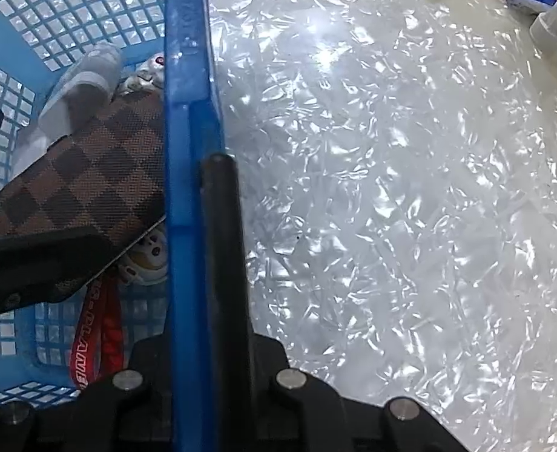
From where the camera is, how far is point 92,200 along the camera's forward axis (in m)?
0.148

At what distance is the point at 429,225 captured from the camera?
19.8cm

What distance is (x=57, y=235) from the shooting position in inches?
3.63

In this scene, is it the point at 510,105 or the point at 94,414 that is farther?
the point at 510,105

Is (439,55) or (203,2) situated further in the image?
(439,55)

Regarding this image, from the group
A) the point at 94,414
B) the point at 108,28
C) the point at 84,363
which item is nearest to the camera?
the point at 94,414

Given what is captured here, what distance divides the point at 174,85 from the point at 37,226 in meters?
0.113

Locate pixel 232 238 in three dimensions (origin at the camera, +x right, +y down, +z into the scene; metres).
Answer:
(-0.008, 0.002, 0.064)

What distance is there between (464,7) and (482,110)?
9.8 cm

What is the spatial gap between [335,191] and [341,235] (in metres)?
0.025

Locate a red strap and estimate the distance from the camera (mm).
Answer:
(94,344), 162 mm

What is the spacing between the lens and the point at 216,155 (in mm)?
67

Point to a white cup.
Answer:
(551, 26)

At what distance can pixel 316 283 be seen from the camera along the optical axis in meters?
0.195

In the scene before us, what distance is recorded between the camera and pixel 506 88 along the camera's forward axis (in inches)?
8.43

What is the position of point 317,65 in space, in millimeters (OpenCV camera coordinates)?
(29, -104, 226)

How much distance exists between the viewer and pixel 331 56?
0.226 metres

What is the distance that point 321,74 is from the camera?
0.224m

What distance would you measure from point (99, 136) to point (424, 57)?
0.212 meters

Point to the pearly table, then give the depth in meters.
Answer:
(384, 162), 0.208 meters
